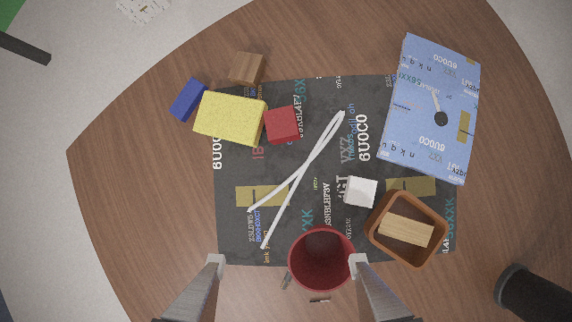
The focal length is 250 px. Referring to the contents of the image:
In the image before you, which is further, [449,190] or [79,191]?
[79,191]

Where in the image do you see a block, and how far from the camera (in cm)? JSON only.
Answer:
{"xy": [360, 191], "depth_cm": 31.5}

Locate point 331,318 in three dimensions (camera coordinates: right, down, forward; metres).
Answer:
(0.073, 0.254, 0.342)

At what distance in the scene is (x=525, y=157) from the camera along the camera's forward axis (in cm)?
30.8

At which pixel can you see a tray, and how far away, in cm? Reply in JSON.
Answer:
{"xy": [412, 212], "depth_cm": 33.4}

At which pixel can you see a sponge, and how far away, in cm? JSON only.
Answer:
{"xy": [231, 118], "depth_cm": 35.2}

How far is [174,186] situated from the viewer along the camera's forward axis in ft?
1.29

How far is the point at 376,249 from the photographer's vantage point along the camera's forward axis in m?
0.34

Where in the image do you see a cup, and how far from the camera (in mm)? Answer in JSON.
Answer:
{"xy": [321, 258], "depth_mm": 346}

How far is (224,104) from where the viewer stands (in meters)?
0.35

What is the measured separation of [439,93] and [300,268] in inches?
12.63

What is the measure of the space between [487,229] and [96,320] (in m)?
2.07

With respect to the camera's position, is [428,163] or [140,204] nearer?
[428,163]

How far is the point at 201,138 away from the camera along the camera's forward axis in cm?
39.2

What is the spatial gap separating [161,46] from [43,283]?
2.21 meters

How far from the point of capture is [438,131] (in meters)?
0.32

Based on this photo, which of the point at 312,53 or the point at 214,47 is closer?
the point at 312,53

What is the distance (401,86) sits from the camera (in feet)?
1.08

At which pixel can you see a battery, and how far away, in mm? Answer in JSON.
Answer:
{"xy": [286, 281], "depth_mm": 346}

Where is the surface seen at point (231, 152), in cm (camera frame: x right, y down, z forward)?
(-8.4, -1.3, 38.2)

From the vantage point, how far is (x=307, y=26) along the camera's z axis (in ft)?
1.25

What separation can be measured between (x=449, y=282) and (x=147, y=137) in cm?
58.6
